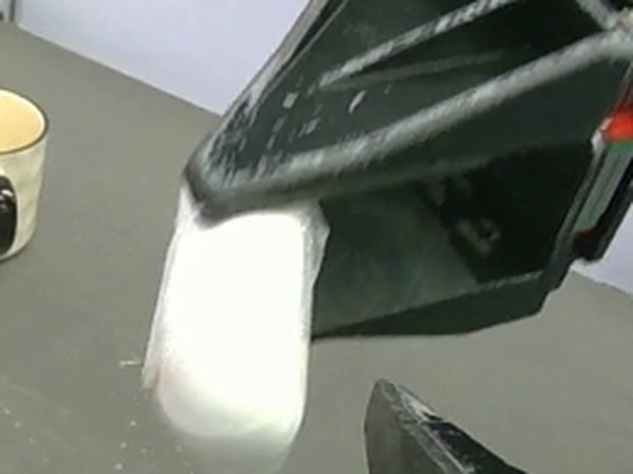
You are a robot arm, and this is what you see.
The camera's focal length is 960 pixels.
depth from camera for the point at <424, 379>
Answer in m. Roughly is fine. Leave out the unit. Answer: 0.62
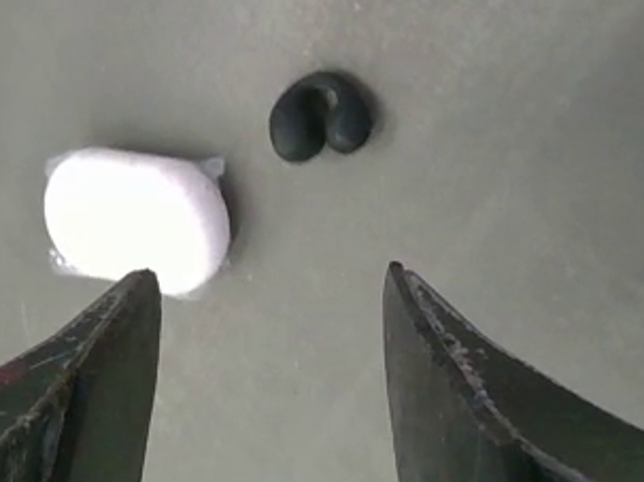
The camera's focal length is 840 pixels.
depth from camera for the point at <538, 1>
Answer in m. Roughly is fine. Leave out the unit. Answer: 0.18
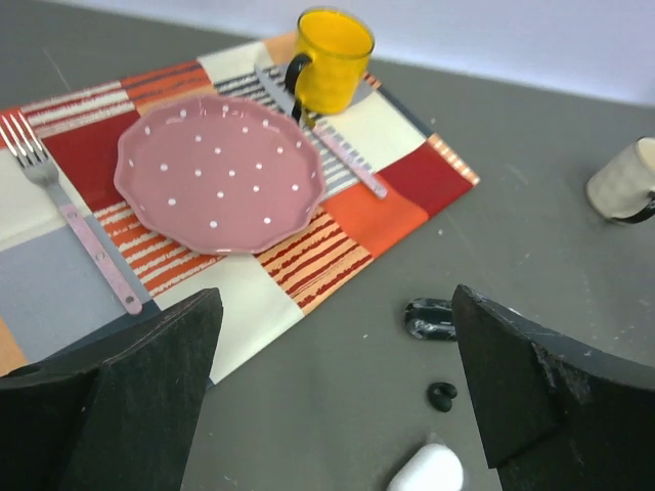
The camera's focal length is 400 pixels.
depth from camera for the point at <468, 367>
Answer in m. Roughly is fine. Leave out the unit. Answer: 0.13
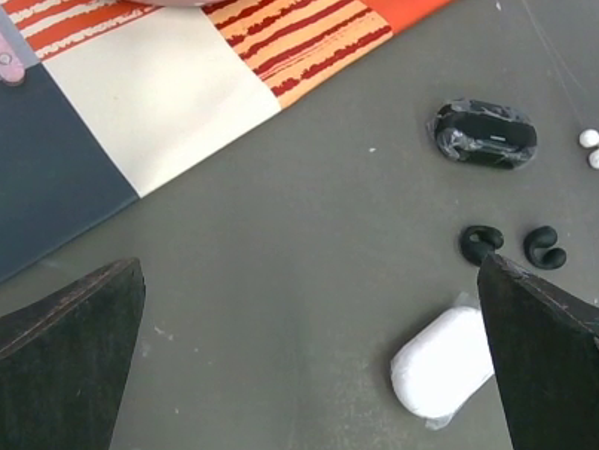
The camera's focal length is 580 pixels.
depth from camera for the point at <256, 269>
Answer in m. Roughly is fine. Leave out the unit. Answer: 0.30
